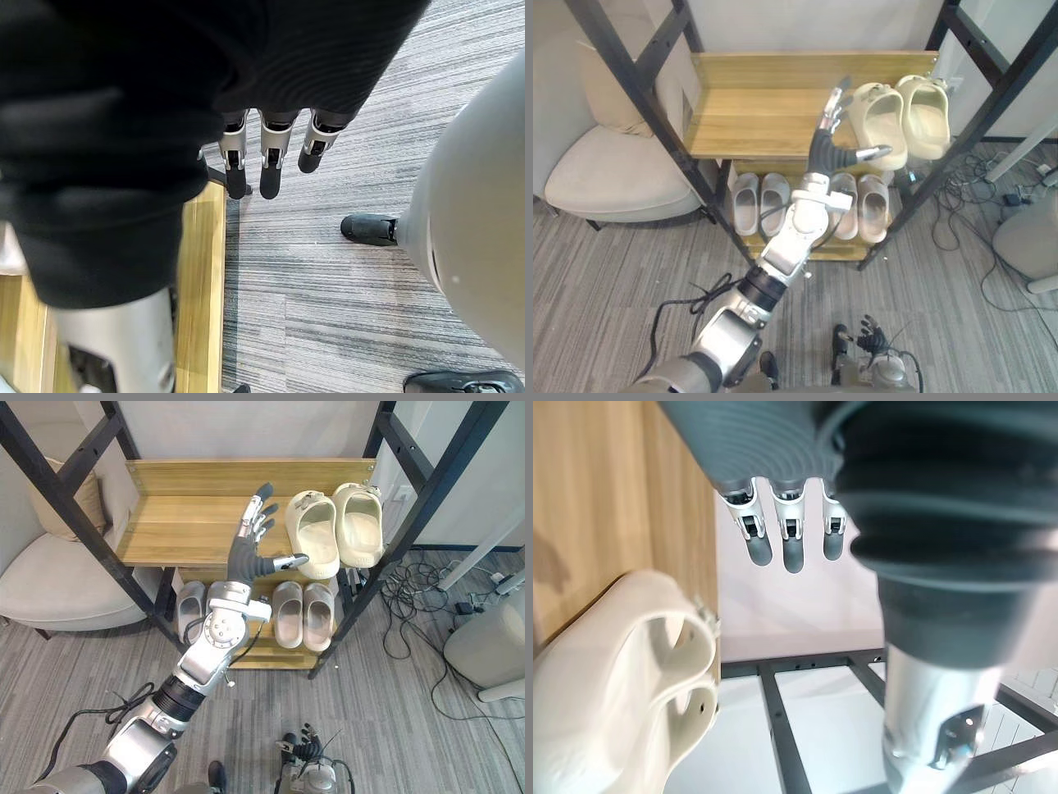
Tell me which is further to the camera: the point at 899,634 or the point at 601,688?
the point at 601,688

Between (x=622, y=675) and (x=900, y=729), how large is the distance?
5.58 inches

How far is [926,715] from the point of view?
0.075 metres

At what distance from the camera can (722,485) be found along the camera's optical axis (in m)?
0.081

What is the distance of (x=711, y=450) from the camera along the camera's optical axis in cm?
6.5

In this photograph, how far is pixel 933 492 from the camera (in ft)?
0.164

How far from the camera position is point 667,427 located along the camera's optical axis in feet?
0.818

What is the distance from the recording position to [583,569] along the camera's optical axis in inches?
6.66

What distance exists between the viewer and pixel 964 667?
6.4 centimetres

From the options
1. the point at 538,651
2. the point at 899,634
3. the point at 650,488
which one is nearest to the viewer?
the point at 899,634

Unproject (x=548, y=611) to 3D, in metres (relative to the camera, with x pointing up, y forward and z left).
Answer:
(-0.004, 0.134, 0.139)

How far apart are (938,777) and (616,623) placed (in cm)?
17.7

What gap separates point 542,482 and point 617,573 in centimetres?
9.3

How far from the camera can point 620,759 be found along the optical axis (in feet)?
0.414

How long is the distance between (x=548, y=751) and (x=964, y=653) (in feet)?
0.508

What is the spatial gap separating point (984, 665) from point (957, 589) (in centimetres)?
2.5

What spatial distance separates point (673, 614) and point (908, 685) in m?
0.152

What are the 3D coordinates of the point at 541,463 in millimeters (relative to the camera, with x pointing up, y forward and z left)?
(73, 128, 138)

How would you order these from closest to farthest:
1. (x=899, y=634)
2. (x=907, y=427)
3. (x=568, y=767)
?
(x=907, y=427) < (x=899, y=634) < (x=568, y=767)

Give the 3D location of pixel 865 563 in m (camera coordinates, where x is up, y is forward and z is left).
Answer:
(0.011, 0.067, -0.017)

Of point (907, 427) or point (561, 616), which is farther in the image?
point (561, 616)

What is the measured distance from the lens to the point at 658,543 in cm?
27.5

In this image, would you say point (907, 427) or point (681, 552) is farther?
point (681, 552)
